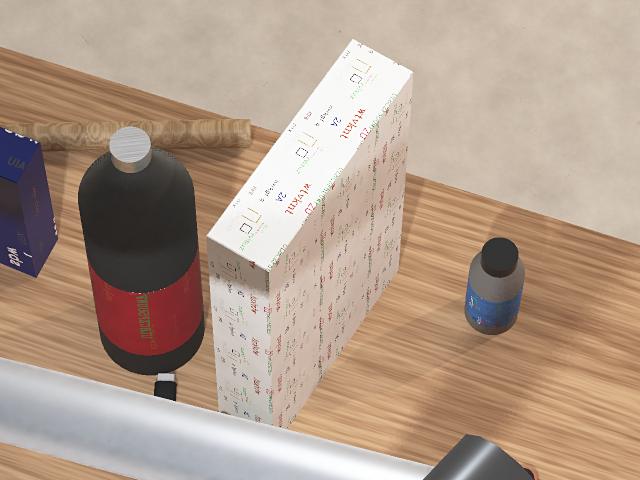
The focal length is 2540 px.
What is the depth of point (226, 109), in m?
2.973
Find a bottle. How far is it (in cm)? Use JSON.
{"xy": [494, 287], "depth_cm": 204.9}
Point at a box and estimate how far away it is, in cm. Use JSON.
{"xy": [310, 239], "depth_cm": 183.9}
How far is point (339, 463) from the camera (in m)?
1.445
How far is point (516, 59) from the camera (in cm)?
300.7
